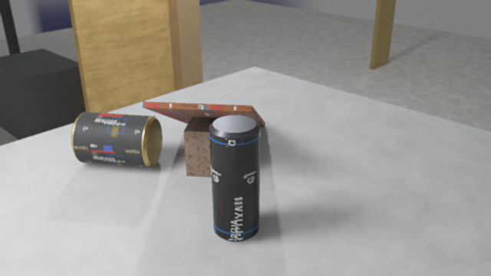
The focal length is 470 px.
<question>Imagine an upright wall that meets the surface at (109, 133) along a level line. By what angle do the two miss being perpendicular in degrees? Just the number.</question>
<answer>52</answer>
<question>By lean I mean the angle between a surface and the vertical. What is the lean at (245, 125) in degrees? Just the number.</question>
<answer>90</answer>
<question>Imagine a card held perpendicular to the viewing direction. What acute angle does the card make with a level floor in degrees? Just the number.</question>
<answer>65</answer>
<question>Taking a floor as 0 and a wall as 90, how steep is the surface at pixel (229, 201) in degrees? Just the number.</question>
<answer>90</answer>
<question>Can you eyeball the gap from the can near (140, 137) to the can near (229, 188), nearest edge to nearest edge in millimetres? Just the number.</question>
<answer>149</answer>
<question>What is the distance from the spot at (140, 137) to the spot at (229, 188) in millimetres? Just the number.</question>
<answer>199</answer>
